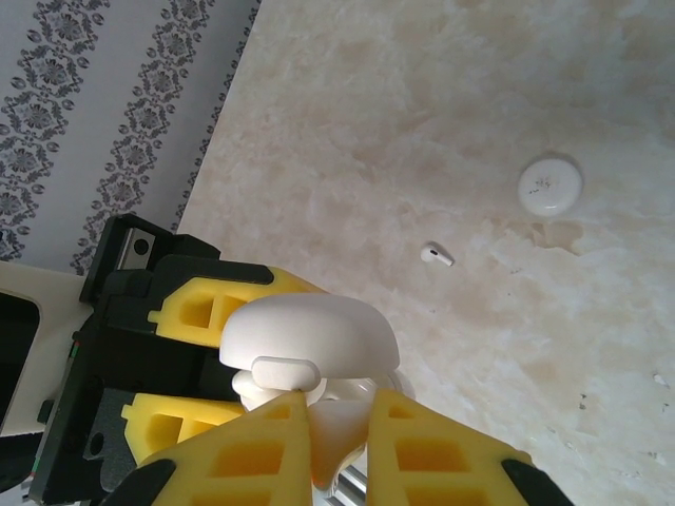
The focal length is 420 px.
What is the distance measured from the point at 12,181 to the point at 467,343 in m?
0.588

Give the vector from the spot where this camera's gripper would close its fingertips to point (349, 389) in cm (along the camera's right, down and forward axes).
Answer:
(0.3, 0.1, 2.0)

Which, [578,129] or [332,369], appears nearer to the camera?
[332,369]

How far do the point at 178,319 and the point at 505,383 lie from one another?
1.024 feet

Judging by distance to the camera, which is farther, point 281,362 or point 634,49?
point 634,49

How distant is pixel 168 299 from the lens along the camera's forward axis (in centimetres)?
12.5

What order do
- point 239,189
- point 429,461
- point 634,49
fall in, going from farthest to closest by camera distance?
point 239,189, point 634,49, point 429,461

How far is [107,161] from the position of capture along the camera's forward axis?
609 millimetres

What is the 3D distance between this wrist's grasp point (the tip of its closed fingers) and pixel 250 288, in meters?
0.047

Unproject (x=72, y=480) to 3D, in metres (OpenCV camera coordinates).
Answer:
(-0.079, 0.066, 0.122)

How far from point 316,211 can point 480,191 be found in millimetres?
195

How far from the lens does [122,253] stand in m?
0.147

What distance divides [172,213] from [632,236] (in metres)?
0.652

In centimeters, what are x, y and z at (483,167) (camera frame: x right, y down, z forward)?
(14.0, -8.7, 39.7)

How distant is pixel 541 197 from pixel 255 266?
0.299 m

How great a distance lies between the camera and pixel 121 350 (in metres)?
0.135

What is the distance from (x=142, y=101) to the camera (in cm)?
62.1

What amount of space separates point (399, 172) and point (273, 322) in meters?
0.377

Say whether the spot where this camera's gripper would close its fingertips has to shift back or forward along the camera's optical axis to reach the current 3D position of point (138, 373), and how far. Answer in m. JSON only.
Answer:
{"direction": "forward", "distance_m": 0.045}

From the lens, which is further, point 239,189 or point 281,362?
point 239,189

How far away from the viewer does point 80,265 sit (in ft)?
2.056

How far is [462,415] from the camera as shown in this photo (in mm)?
368

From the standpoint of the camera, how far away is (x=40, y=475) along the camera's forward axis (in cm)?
11.8

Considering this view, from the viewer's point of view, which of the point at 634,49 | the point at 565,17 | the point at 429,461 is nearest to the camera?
the point at 429,461

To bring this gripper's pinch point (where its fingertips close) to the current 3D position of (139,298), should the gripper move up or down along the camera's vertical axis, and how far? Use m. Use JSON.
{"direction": "up", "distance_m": 0.023}

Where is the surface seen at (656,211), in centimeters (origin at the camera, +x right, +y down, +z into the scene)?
(24.5, -3.5, 31.5)

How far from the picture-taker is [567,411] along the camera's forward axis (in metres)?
0.324
